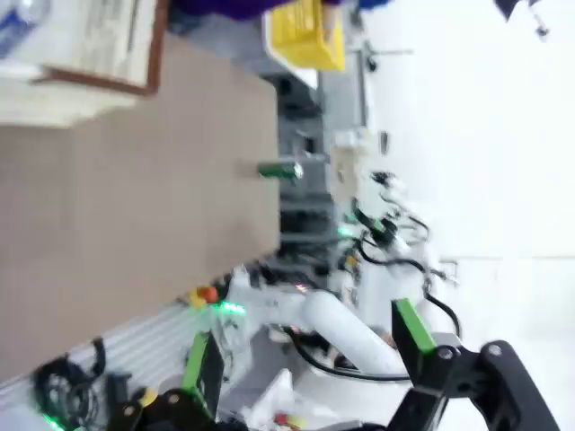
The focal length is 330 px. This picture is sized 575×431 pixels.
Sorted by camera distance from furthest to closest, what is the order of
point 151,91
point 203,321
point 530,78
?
point 530,78
point 203,321
point 151,91

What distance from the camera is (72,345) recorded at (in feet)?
1.360

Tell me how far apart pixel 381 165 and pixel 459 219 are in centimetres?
127.9

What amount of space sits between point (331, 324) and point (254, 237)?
1.167 ft

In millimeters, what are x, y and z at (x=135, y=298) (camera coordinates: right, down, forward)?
(-287, 147, 556)

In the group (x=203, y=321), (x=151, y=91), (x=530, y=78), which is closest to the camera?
(x=151, y=91)

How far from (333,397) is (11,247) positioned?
3.677m

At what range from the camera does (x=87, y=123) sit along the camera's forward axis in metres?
0.444

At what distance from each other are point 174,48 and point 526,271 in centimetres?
456.7

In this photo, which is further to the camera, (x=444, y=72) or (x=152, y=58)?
(x=444, y=72)

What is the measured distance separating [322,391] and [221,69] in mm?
3590

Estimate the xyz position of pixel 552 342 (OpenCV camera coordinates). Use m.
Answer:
(3.649, 1.681, 3.173)

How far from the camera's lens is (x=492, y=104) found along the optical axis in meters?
3.464

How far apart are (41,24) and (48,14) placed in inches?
0.87

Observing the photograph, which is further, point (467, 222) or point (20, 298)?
point (467, 222)

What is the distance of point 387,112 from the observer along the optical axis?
4.080m

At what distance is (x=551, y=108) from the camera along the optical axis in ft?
10.031

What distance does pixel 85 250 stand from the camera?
1.491 feet

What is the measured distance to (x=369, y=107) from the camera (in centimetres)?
344.7

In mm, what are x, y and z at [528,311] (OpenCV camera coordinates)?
(3284, 1231, 3442)

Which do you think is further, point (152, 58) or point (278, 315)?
point (278, 315)

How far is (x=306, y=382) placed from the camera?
362.7cm

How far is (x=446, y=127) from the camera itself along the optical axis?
3.789 metres
